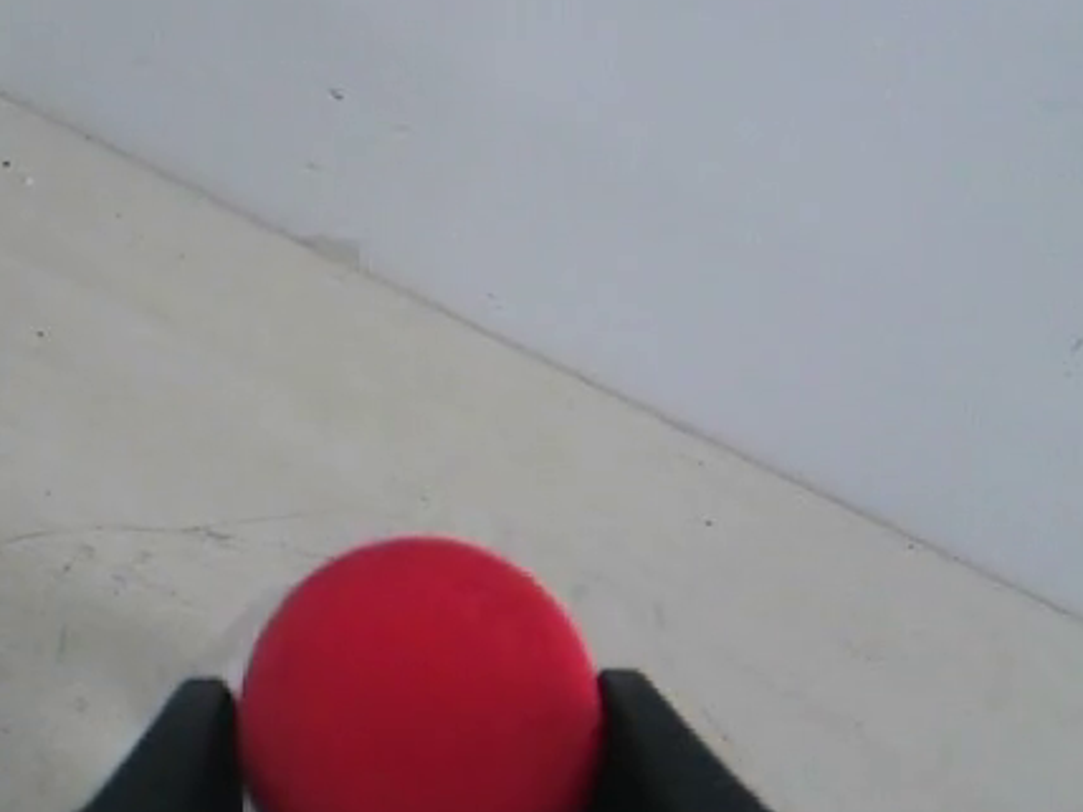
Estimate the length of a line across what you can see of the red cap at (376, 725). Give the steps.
Physical span: about 3.0 cm
Edge pixels: (241, 725), (598, 725)
Span in the image = 598 - 241 = 357 px
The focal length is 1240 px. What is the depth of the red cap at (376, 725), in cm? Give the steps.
Distance from the camera = focal length * physical span / span in the image = 1240 * 3.0 / 357 = 10.4 cm
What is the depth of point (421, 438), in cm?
40.1
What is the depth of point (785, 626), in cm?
39.2
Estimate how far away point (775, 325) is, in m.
0.386
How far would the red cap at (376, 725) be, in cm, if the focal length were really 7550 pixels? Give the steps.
Distance from the camera = focal length * physical span / span in the image = 7550 * 3.0 / 357 = 63.4 cm
